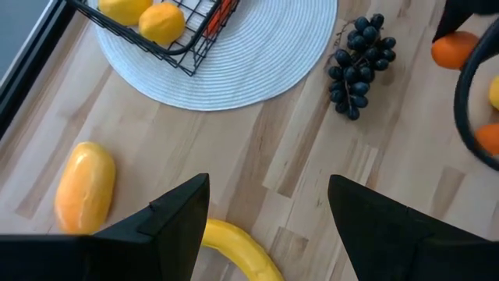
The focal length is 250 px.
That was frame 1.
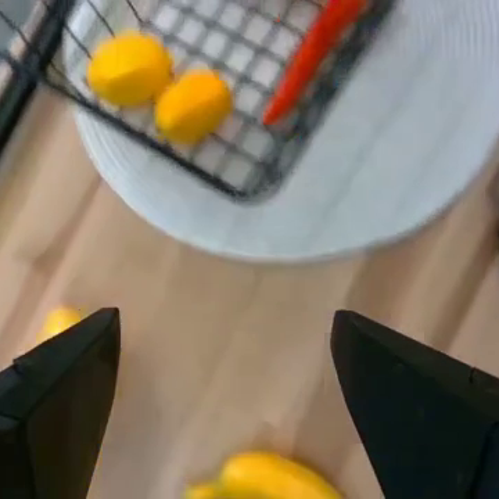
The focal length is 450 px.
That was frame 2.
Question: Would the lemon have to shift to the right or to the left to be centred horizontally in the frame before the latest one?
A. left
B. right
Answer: B

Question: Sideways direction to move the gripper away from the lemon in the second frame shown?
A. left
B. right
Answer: B

